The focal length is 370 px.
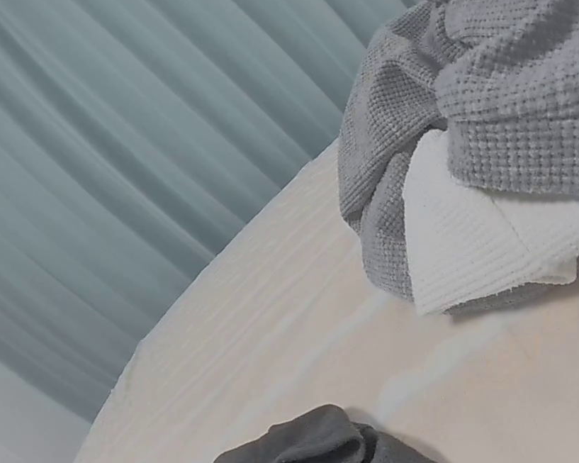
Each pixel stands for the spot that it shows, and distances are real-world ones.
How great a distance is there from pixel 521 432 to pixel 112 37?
1666 millimetres

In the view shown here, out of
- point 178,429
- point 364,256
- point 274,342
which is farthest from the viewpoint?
point 178,429

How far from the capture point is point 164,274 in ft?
5.579

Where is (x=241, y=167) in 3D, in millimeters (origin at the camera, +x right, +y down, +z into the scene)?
(-188, -244, 1467)

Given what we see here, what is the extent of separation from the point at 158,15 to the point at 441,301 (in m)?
1.522

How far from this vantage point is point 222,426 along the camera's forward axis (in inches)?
9.60

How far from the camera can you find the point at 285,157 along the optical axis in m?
1.427

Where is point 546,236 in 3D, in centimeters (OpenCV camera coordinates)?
(7.1, -0.1, 8.6)

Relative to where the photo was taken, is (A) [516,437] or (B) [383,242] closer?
(A) [516,437]

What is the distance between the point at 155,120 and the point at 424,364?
150.6 centimetres

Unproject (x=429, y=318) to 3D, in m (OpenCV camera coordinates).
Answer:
(0.062, 0.038, 0.153)

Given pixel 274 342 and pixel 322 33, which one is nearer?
pixel 274 342

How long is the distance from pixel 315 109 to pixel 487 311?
1.308 metres

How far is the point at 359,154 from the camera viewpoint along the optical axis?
22.0 cm

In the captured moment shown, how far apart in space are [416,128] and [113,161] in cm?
158.0

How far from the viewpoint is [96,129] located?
148.2cm

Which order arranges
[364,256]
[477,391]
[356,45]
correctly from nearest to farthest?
1. [477,391]
2. [364,256]
3. [356,45]

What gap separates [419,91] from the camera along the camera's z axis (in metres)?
0.176

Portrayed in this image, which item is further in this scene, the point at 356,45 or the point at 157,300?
the point at 157,300

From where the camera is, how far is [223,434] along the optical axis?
0.766ft

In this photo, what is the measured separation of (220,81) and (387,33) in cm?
125.7

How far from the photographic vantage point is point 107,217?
1624 millimetres

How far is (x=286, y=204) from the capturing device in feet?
2.587
